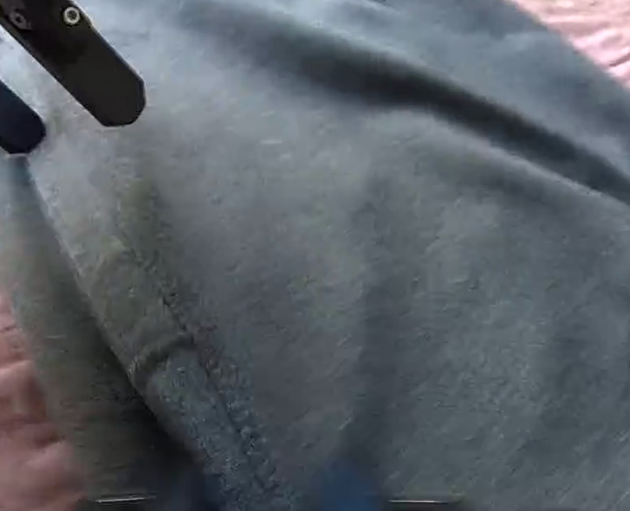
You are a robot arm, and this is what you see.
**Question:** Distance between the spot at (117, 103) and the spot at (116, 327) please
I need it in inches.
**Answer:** Close to 2.4 in.

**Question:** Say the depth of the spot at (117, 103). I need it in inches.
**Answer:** Looks like 6.7 in.

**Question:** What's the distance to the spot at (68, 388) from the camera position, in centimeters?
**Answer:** The spot at (68, 388) sits about 15.3 cm away.

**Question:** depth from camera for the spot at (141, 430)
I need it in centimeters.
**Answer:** 14.4 cm, roughly.

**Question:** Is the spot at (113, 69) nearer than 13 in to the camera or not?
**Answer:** yes

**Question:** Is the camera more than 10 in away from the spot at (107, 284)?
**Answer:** no

